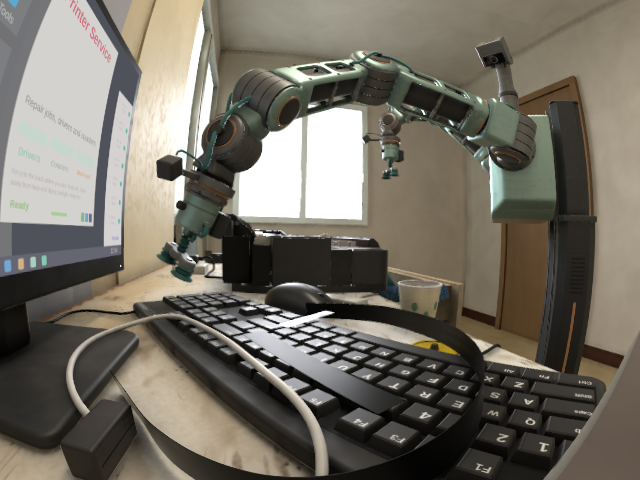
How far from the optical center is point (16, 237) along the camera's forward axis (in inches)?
5.59

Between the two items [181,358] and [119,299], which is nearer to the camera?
[181,358]

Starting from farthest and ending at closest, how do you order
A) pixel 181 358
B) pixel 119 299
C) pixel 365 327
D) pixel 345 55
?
1. pixel 345 55
2. pixel 119 299
3. pixel 365 327
4. pixel 181 358

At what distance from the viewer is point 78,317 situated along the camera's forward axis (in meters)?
0.295

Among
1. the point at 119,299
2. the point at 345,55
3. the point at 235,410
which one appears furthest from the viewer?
the point at 345,55

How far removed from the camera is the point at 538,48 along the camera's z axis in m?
1.954

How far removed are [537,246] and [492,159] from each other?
2.033 meters

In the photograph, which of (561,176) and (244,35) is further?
(244,35)

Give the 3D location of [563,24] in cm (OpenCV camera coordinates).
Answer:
(196.1, -173.6, 159.2)

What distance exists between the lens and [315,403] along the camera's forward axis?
140 mm

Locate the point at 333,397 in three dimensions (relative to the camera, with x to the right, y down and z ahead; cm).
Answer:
(0.7, 7.9, 14.7)

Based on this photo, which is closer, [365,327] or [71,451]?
[71,451]

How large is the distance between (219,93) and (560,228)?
2.750m

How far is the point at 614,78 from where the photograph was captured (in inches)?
51.96

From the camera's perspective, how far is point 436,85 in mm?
537

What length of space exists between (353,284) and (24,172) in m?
0.505

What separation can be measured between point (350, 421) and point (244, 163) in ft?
1.172

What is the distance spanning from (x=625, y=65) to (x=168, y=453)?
8.966 ft

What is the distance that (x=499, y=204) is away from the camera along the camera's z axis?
71.4 cm

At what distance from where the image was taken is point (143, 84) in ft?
1.917

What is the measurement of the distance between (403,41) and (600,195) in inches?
81.12

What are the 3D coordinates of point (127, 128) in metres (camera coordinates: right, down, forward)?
(-0.246, -0.143, 0.337)

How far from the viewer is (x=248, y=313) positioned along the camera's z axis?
32.6cm
